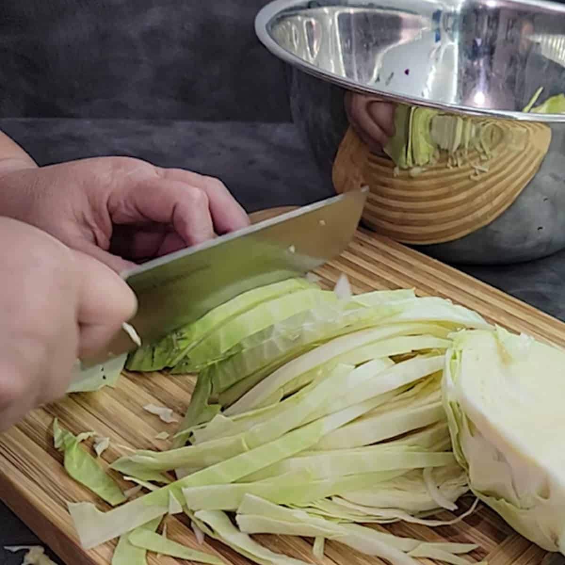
[request] In this picture, how far from the camera is the thin cabbage slice seen at x=213, y=474? I need it in centimeters. Answer in a sentence.
[reply] The thin cabbage slice seen at x=213, y=474 has a depth from the camera of 65.7 cm.
